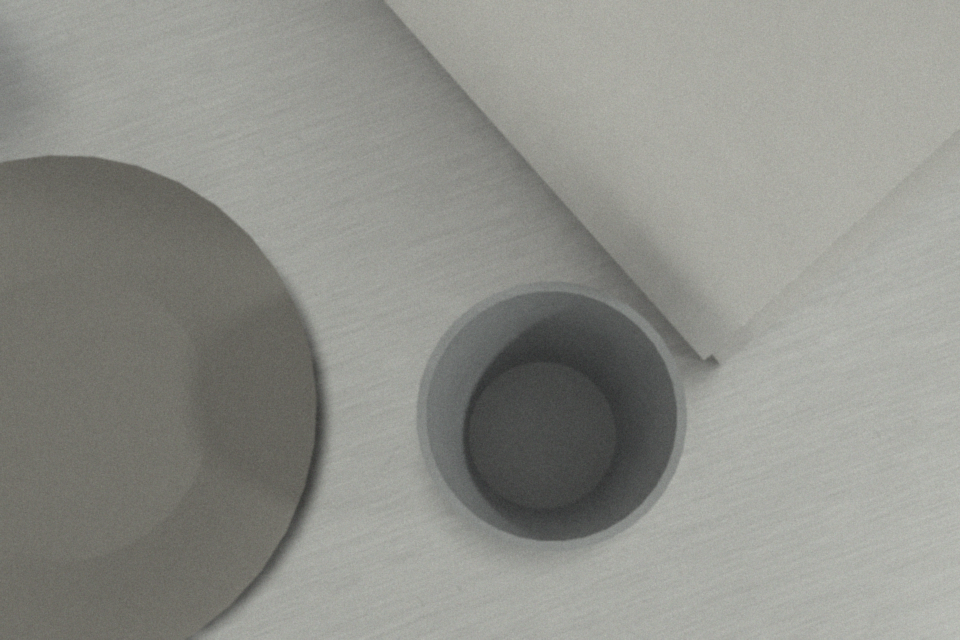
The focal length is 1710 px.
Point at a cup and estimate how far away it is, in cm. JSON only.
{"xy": [551, 416], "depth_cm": 59.3}
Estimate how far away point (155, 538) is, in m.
0.586
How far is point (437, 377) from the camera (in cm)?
52.0
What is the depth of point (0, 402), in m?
0.594
